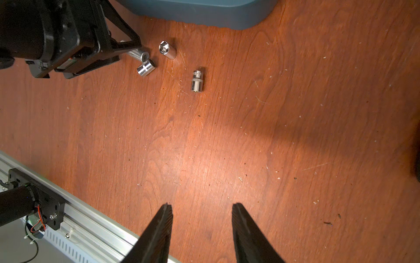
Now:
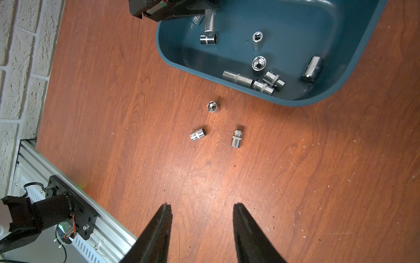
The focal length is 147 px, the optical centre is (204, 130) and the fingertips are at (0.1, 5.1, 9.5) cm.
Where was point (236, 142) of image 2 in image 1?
[196, 85]
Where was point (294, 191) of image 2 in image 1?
[264, 129]
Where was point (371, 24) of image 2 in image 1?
out of view
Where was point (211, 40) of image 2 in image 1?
out of view
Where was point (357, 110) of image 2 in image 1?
[326, 20]
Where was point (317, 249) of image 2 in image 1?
[293, 188]
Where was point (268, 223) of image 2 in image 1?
[240, 171]
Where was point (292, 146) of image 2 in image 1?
[258, 78]
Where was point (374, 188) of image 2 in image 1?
[348, 107]
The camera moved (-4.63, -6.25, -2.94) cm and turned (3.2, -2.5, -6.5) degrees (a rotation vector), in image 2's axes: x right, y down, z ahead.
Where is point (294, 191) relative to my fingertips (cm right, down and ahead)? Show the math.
Same point in image 1: (264, 129)
Lens distortion: small, but non-square pixels can throw off triangulation
Depth by eye ~ 21.0 cm
Right of the camera ~ 12.9 cm
Down from the camera ~ 8.1 cm
From the fingertips = (right, down, depth) - fingertips = (12.9, 8.1, 21.0) - (0.1, 5.1, 9.5) = (12.8, 3.0, 11.5) cm
Between the fingers? no
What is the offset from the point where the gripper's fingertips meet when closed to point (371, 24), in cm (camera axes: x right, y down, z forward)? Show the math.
Same point in image 1: out of view, so can't triangulate
Depth by eye ~ 13.1 cm
Right of the camera ~ 14.9 cm
Down from the camera ~ -8.8 cm
From the fingertips = (right, down, depth) - fingertips = (14.9, -8.8, 13.1) - (0.1, 5.1, 9.5) = (14.8, -13.9, 3.6) cm
Between the fingers? no
